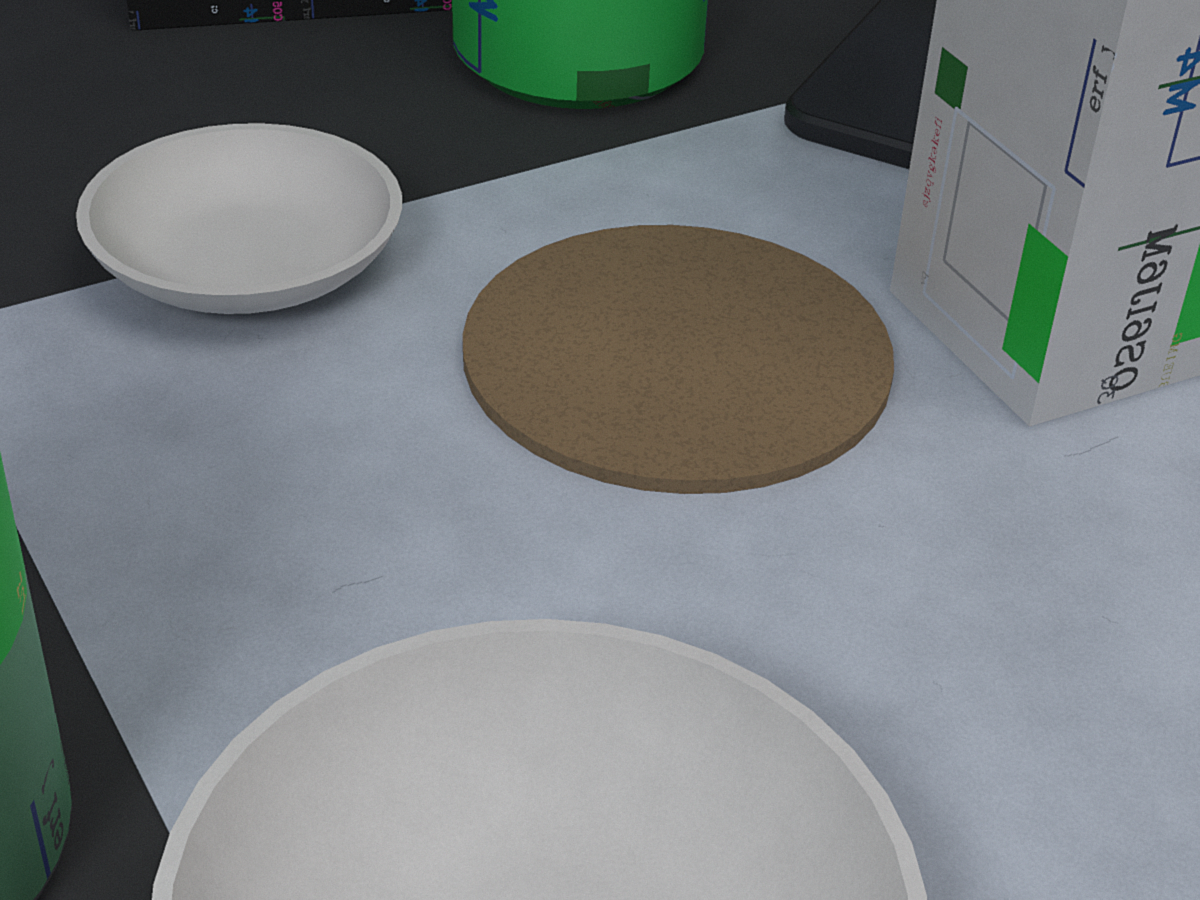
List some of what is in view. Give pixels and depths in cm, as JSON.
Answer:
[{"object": "bowl", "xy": [240, 216], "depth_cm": 49.3}]

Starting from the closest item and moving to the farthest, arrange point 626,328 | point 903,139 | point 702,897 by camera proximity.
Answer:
point 702,897 < point 626,328 < point 903,139

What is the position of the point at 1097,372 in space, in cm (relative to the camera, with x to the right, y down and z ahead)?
(11.6, -1.8, 44.1)

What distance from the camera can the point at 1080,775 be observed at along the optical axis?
0.360 metres

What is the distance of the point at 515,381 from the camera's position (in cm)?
44.2

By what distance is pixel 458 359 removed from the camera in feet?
1.493

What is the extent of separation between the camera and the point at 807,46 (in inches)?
23.16

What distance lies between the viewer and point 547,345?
1.489ft

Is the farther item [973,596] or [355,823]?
[973,596]

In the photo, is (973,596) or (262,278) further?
(262,278)

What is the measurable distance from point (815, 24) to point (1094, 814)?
0.320 m

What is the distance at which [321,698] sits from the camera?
0.328 m

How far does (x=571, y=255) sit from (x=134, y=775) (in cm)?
18.9

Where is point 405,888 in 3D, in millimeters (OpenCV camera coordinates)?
(-34, 76, 329)

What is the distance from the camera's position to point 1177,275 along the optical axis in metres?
0.433

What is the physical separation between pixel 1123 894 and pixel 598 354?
17.9 cm

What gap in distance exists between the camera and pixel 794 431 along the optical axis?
0.432 metres

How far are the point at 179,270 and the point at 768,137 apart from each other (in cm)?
17.4
